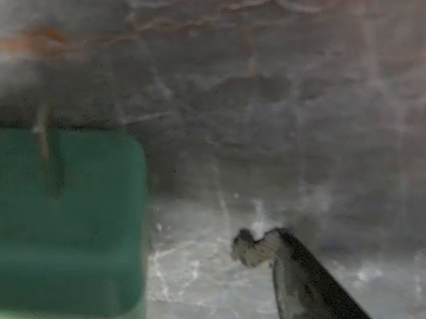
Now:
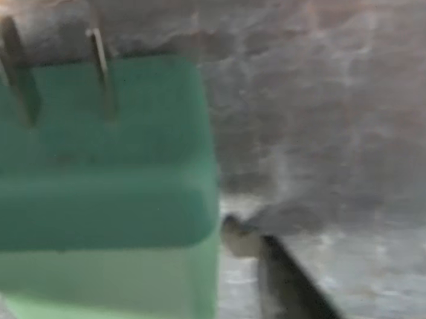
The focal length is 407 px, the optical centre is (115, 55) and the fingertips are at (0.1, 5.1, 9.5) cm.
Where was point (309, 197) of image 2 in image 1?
[349, 237]
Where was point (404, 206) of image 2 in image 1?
out of view
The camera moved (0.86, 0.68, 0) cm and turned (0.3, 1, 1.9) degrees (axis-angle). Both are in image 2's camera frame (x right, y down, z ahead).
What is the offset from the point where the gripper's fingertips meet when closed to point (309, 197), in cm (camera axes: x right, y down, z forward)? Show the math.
Same point in image 1: (349, 237)
Lens distortion: small
With the camera's turn undone = (349, 237) rotated by (-0.3, -1, -1.9) degrees = (346, 230)
Parallax in x = 346 - 309 = 37 px
Pixels from centre = 346 - 115 = 231 px
Depth = (focal length · move right - pixels from centre · move ahead) / parallax = (407 · 0.86 - 231 · 0) / 37 = (350.02 - 0) / 37 = 350.02 / 37 = 9.5 cm
Right of the camera ≈ 4.5 cm
Down from the camera ≈ 3.1 cm
Offset = (right, down, depth) - fingertips = (4.5, 3.1, 9.5) - (0.1, 5.1, 9.5) = (4.4, -2.0, 0.0) cm
Between the fingers? no
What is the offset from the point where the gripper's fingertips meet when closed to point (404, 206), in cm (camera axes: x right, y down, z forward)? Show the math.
Same point in image 1: out of view, so can't triangulate
Depth by eye ≈ 9.3 cm
Right of the camera ≈ 6.6 cm
Down from the camera ≈ 3.2 cm
Offset = (right, down, depth) - fingertips = (6.6, 3.2, 9.3) - (0.1, 5.1, 9.5) = (6.5, -1.9, -0.2) cm
Between the fingers? no
